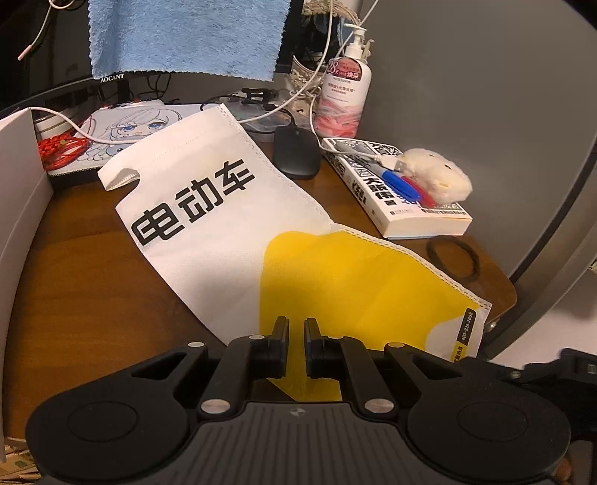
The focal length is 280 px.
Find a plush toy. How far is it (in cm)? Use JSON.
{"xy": [436, 174], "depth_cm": 26.5}
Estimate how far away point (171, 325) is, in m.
0.162
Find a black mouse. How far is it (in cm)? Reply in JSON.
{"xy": [297, 155], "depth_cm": 31.3}
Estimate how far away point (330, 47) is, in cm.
39.0
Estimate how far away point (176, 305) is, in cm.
17.2
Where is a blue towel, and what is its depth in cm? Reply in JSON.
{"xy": [227, 37], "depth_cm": 32.2}
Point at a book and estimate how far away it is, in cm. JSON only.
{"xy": [396, 218], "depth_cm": 24.7}
